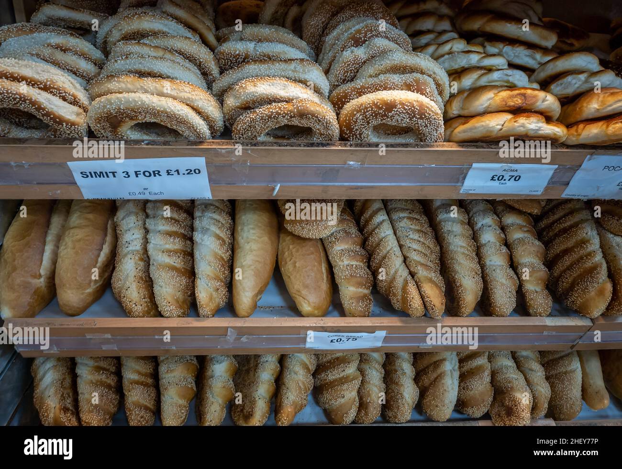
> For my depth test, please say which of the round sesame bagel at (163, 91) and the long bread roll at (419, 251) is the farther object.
The long bread roll.
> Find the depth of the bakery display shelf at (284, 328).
About 0.73 metres.
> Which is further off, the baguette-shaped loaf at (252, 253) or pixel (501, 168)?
The baguette-shaped loaf at (252, 253).
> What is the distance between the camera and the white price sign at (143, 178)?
About 0.61 metres.
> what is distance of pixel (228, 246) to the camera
About 0.75 metres.
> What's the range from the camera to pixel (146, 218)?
About 0.74 metres.
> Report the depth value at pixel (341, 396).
About 0.84 metres.
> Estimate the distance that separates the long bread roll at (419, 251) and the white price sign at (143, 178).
About 0.39 metres.
